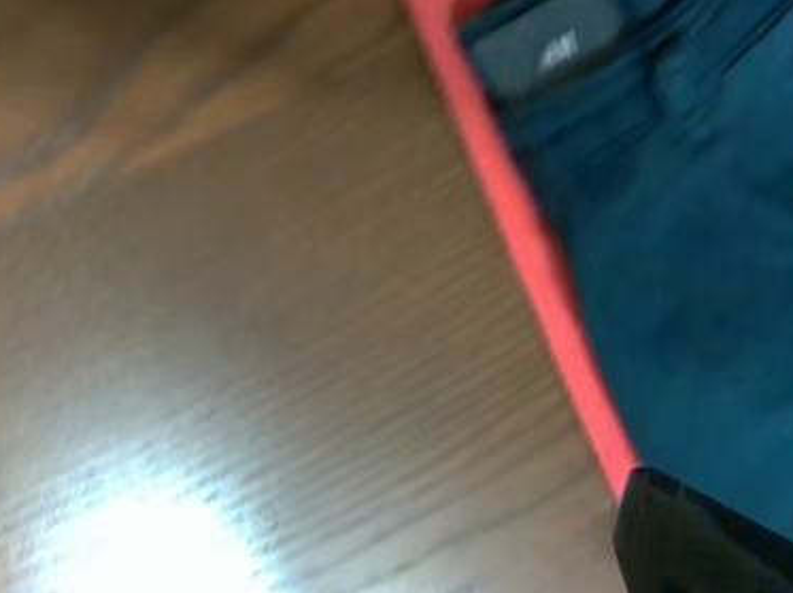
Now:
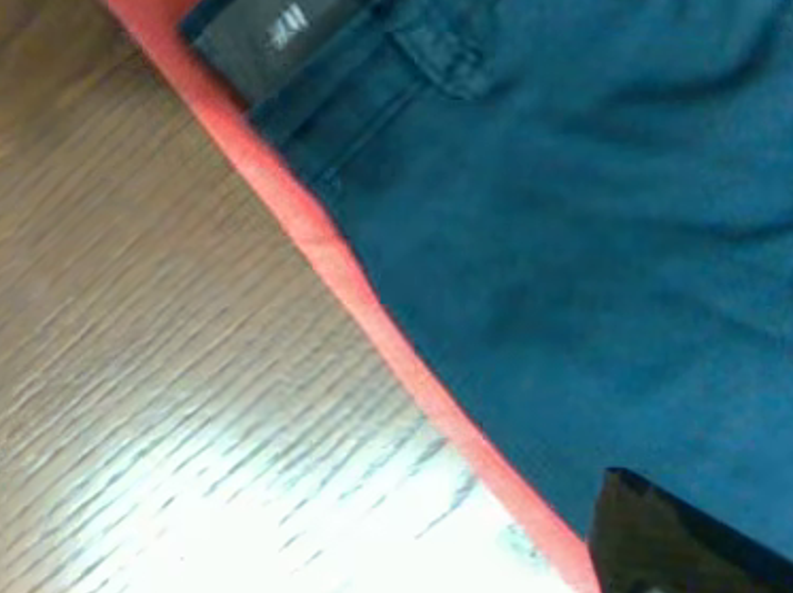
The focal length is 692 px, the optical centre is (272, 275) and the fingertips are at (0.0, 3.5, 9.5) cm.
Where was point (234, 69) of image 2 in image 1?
[503, 77]
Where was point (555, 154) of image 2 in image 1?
[738, 204]
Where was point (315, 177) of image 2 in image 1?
[550, 180]
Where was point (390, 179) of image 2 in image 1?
[610, 195]
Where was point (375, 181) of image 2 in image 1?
[599, 194]
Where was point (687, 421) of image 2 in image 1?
out of view
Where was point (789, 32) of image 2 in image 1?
out of view
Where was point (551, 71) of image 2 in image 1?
[750, 136]
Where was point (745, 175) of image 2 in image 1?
out of view
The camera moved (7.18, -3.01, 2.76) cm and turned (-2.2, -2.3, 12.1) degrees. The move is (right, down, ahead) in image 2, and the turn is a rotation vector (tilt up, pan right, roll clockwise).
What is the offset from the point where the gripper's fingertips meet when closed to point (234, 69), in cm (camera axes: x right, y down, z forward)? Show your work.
In image 1: (503, 77)
Lens distortion: small
With the camera's turn undone = (503, 77) rotated by (2.2, 2.3, -12.1) degrees = (486, -3)
Disparity in x = 486 - 234 = 252 px
Pixels from centre = 486 - 272 = 214 px
Depth = (focal length * move right - pixels from centre * move ahead) / disparity = (692 * 7.18 - 214 * 2.76) / 252 = (4968.56 - 590.64) / 252 = 4377.92 / 252 = 17.4 cm
Right of the camera = (x - centre x) * depth / focal length = (234 - 272) * 17.4 / 692 = -1.0 cm
Down from the camera = (y - centre y) * depth / focal length = (69 - 275) * 17.4 / 692 = -5.2 cm
Offset = (right, down, depth) - fingertips = (-1.0, -5.2, 17.4) - (0.0, 3.5, 9.5) = (-1.0, -8.7, 7.9) cm
Between the fingers? no
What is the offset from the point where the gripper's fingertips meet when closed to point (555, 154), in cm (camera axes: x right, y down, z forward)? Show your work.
In image 1: (738, 204)
Lens distortion: small
With the camera's turn undone = (738, 204) rotated by (2.2, 2.3, -12.1) degrees = (754, 72)
Disparity in x = 754 - 555 = 199 px
Pixels from centre = 754 - 272 = 482 px
Depth = (focal length * move right - pixels from centre * move ahead) / disparity = (692 * 7.18 - 482 * 2.76) / 199 = (4968.56 - 1330.32) / 199 = 3638.24 / 199 = 18.3 cm
Right of the camera = (x - centre x) * depth / focal length = (555 - 272) * 18.3 / 692 = 7.5 cm
Down from the camera = (y - centre y) * depth / focal length = (154 - 275) * 18.3 / 692 = -3.2 cm
Offset = (right, down, depth) - fingertips = (7.5, -3.2, 18.3) - (0.0, 3.5, 9.5) = (7.5, -6.7, 8.8) cm
Between the fingers? no
